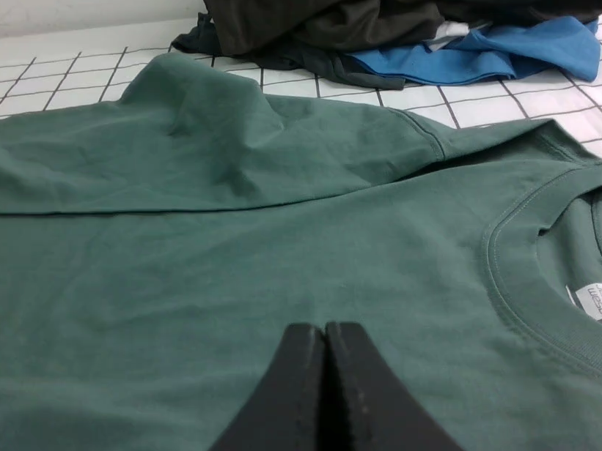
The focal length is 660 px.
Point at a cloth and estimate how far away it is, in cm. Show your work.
Position in the image: (509, 53)
Edge pixels: (351, 55), (600, 48)
Apparent size = sqrt((600 - 351)^2 + (55 - 48)^2) = 249 px
Actual size: about 19.5 cm
Depth = focal length * actual size / apparent size = 660 * 19.5 / 249 = 51.7 cm
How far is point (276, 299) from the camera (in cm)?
34.3
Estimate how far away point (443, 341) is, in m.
0.304
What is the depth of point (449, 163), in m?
0.423
